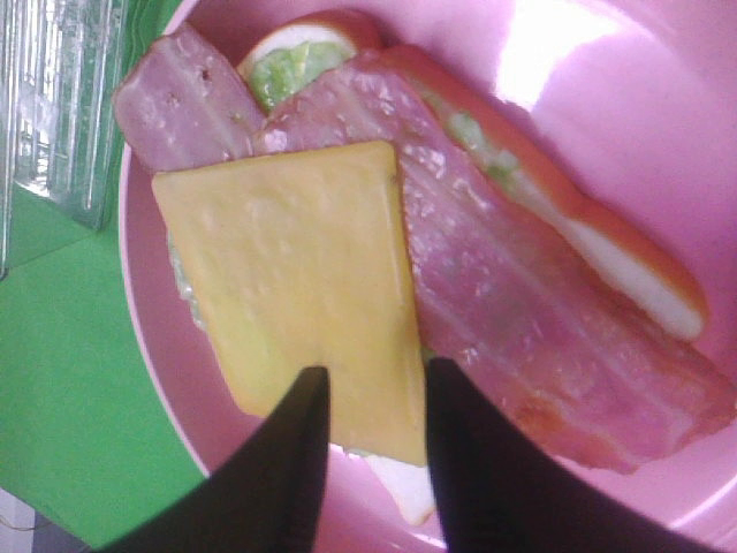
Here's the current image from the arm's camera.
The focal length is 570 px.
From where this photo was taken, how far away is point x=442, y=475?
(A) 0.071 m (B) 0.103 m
B
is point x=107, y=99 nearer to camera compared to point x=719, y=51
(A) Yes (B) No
B
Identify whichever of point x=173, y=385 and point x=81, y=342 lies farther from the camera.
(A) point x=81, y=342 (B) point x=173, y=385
A
